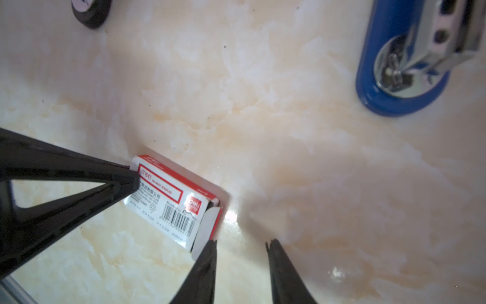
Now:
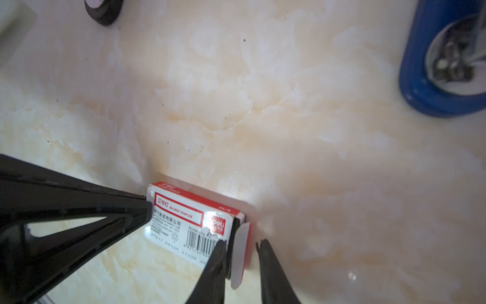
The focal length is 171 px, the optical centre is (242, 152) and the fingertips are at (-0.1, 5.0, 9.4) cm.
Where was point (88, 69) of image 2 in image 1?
[75, 70]
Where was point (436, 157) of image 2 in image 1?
[387, 150]
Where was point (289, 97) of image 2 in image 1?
[265, 99]
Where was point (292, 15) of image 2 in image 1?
[267, 25]
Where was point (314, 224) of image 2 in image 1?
[288, 212]
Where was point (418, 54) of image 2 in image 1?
[368, 63]
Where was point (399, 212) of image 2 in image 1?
[358, 199]
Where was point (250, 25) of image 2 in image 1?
[230, 33]
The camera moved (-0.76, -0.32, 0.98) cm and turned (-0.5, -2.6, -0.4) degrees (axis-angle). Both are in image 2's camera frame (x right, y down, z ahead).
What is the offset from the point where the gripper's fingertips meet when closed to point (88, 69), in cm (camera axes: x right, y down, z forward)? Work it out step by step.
Same point in image 1: (75, 70)
Lens distortion: small
Corrected for the turn = (75, 70) rotated by (0.5, 2.6, 0.4) degrees = (89, 71)
Parallax in y = 71 − 69 = 2 px, too small to triangulate
Estimated depth ≈ 15.8 cm
Right of the camera ≈ -14.2 cm
Down from the camera ≈ -7.2 cm
Offset = (right, down, depth) − fingertips = (-14.2, -7.2, 15.8) − (-0.1, 5.0, 9.4) = (-14.1, -12.2, 6.4) cm
Between the fingers? no
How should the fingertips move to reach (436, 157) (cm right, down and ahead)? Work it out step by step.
Same point in image 1: (387, 150)
Lens distortion: small
Corrected for the turn = (387, 150) rotated by (0.5, 2.6, 0.4) degrees = (401, 149)
Parallax in x = 401 − 436 = -35 px
Pixels from centre = 401 − 242 = 159 px
Depth = (focal length × move right − pixels from centre × move ahead) ÷ parallax = (171 × (-0.76) − 159 × 0.98) ÷ (-35) = (-129.96 − 155.82) ÷ (-35) = -285.78 ÷ (-35) = 8.2 cm
Right of the camera = (x − centre x) × depth ÷ focal length = (436 − 242) × 8.2 ÷ 171 = 9.3 cm
Down from the camera = (y − centre y) × depth ÷ focal length = (157 − 152) × 8.2 ÷ 171 = 0.2 cm
Offset = (right, down, depth) − fingertips = (9.3, 0.2, 8.2) − (-0.1, 5.0, 9.4) = (9.4, -4.8, -1.2) cm
Between the fingers? no
